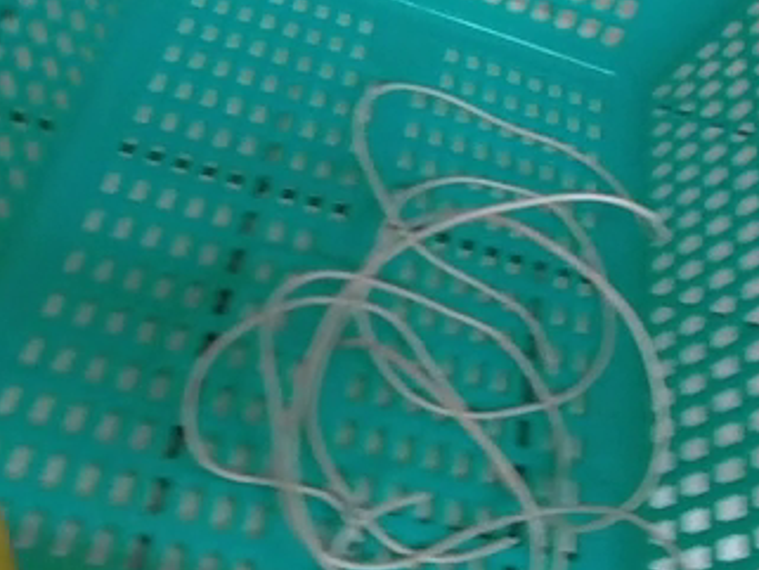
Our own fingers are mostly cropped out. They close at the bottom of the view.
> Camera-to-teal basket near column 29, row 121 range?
26.7 centimetres.
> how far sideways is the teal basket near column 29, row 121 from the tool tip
Left: 12.6 centimetres.
